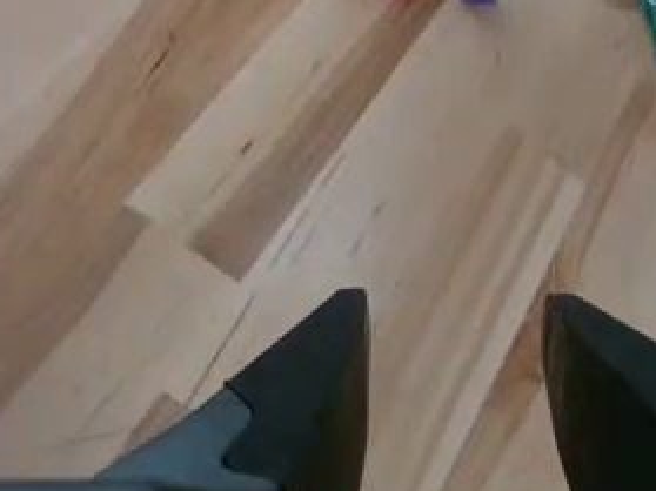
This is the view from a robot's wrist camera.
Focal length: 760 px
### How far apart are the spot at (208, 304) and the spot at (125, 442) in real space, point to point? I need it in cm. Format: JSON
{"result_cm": 4.6}

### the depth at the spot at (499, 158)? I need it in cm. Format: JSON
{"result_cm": 28.6}

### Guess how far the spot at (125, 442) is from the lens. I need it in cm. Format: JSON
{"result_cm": 22.3}

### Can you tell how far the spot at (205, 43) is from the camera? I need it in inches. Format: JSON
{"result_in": 10.7}

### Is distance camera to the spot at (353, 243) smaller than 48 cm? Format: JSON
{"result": true}

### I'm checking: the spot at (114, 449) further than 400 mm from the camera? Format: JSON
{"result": false}

